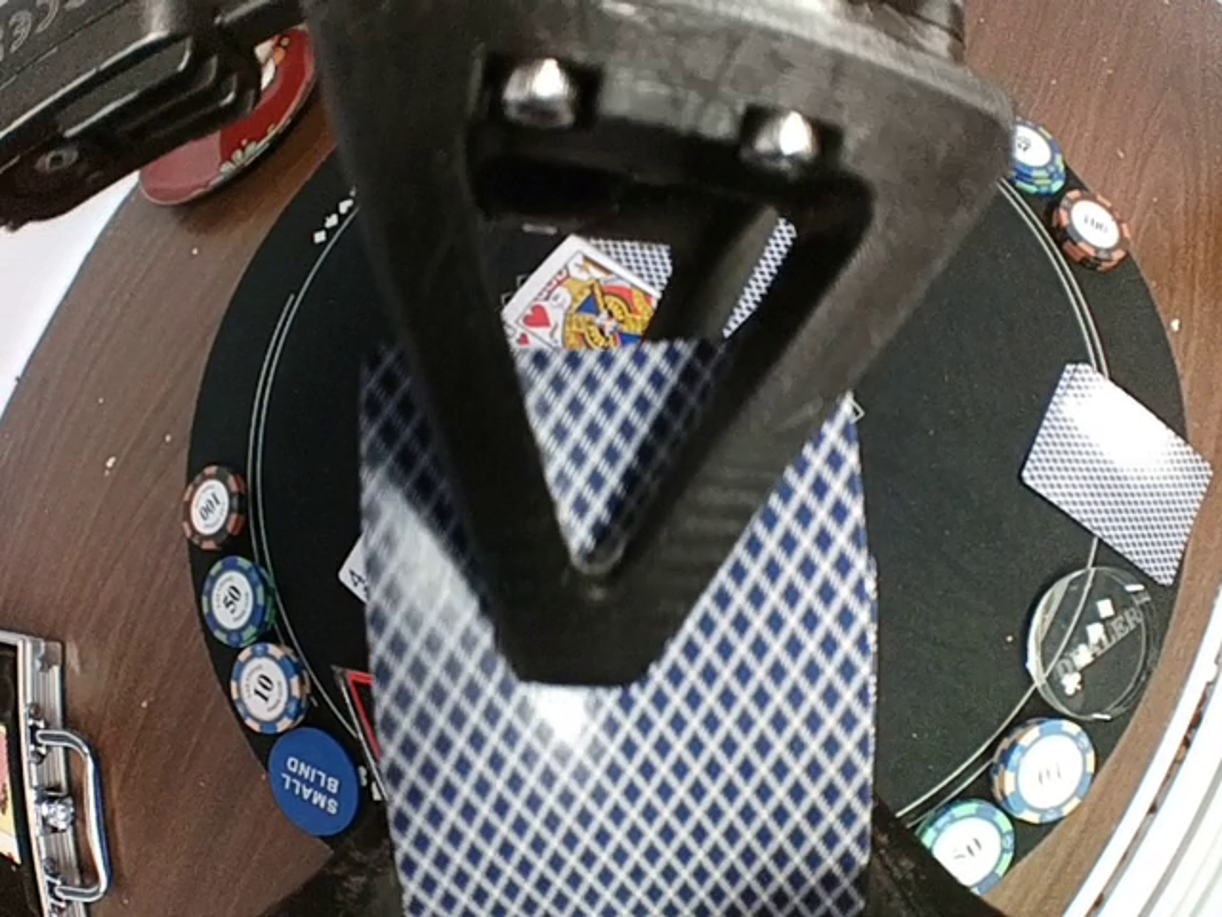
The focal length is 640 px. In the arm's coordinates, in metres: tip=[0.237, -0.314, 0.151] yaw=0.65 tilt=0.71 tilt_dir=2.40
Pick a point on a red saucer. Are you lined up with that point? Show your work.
Red saucer: at (214, 161)
Spot straight below the gripper: (634, 810)
Gap right in the image ≈ -0.299 m
Gap up in the image ≈ 0.315 m
Image right, in the arm's axes = (cos(yaw), sin(yaw)) = (cos(0.65), sin(0.65)) = (0.796, 0.605)
Image up, in the arm's axes = (-sin(yaw), cos(yaw)) = (-0.605, 0.796)
Move = gap right * image right + gap up * image up = -0.299 * (0.796, 0.605) + 0.315 * (-0.605, 0.796) = (-0.429, 0.070) m
New position = tip + move = (0.237, -0.314) + (-0.429, 0.070) = (-0.192, -0.244) m
Length of the move = sqrt((-0.429)^2 + 0.070^2) = 0.435 m
Lined up (within 0.02 m)? 0.435 >= 0.02, so no
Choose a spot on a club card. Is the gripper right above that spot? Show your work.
Club card: at (1104, 459)
Spot straight below the gripper: (634, 810)
Gap right in the image ≈ 0.179 m
Gap up in the image ≈ 0.093 m
Image right, in the arm's axes = (cos(yaw), sin(yaw)) = (cos(0.65), sin(0.65)) = (0.796, 0.605)
Image up, in the arm's axes = (-sin(yaw), cos(yaw)) = (-0.605, 0.796)
Move = gap right * image right + gap up * image up = 0.179 * (0.796, 0.605) + 0.093 * (-0.605, 0.796) = (0.086, 0.182) m
New position = tip + move = (0.237, -0.314) + (0.086, 0.182) = (0.323, -0.132) m
Length of the move = sqrt(0.086^2 + 0.182^2) = 0.201 m
Lined up (within 0.02 m)? 0.201 >= 0.02, so no
